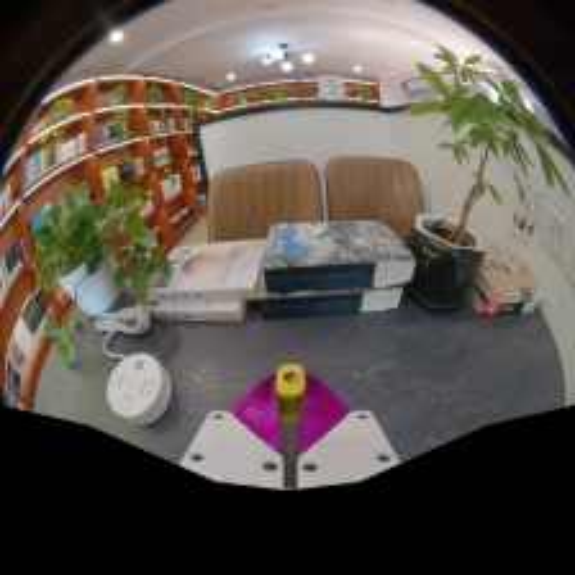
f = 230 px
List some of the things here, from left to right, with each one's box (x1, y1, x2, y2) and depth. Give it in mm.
- white coiled cable: [95, 305, 151, 359]; 315 mm
- white round power strip: [108, 354, 172, 426]; 207 mm
- thick book: [146, 300, 246, 321]; 331 mm
- thick book: [149, 239, 267, 303]; 352 mm
- brown leather chair: [208, 159, 323, 241]; 746 mm
- green potted plant: [234, 92, 254, 108]; 3198 mm
- thick book: [259, 280, 403, 318]; 309 mm
- thick book: [264, 221, 416, 293]; 291 mm
- brown leather chair: [326, 157, 424, 239]; 776 mm
- black plant pot: [403, 213, 485, 311]; 250 mm

